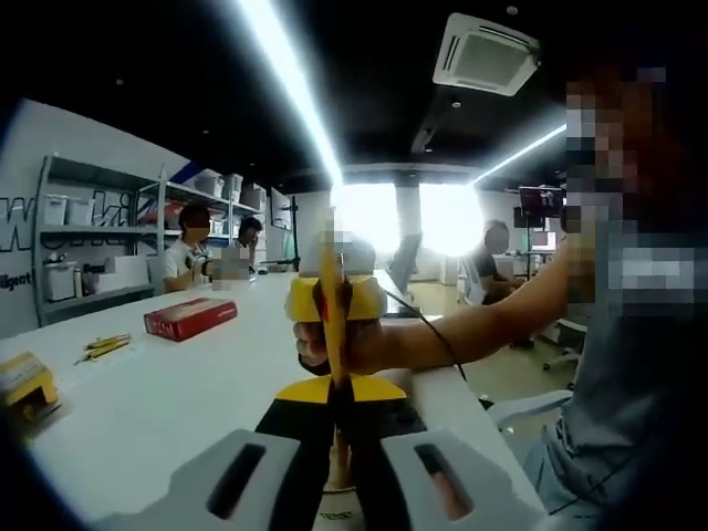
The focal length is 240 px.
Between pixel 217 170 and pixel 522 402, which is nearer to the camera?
pixel 522 402

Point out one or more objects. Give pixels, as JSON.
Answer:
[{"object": "yellow coffee pouch", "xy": [332, 304]}]

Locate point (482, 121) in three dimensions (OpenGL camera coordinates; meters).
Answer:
(2.031, 2.243, -2.591)

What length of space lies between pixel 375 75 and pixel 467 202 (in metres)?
3.679

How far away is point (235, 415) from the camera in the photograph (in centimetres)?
20.7

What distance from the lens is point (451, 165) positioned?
4.113 metres

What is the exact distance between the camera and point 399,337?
1.008 feet

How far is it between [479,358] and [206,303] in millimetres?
676

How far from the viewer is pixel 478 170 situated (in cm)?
411.4

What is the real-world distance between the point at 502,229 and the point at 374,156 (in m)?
3.324

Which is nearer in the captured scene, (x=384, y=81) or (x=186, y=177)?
(x=384, y=81)

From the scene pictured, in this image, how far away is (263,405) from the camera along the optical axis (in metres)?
0.235

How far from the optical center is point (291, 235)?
2259 millimetres

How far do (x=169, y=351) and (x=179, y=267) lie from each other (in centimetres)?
113.3

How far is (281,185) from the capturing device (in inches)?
203.70

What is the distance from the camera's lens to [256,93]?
2.050 m

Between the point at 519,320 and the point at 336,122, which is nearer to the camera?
the point at 519,320

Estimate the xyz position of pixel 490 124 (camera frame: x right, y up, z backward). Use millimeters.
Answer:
(2199, 2244, -2620)
